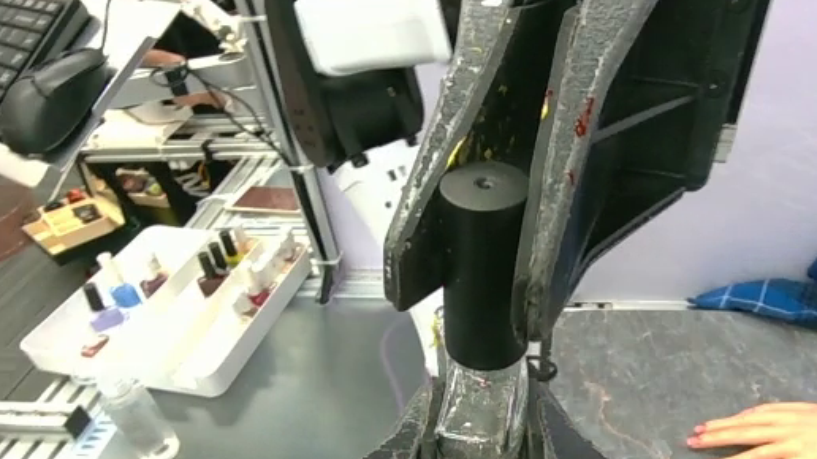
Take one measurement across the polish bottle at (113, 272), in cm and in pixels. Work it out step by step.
Real size ≈ 8.0 cm
Edges: (104, 253), (131, 307)
Size in the image = sqrt((131 - 104)^2 + (307 - 253)^2) = 60 px
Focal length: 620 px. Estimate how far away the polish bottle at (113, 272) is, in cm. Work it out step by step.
Distance = focal length * real size / size in the image = 620 * 8.0 / 60 = 82.7 cm
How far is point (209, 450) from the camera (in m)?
0.659
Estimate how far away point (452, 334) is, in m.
0.115
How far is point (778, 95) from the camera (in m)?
0.663
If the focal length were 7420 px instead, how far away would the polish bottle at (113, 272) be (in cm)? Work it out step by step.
Distance = focal length * real size / size in the image = 7420 * 8.0 / 60 = 989.3 cm
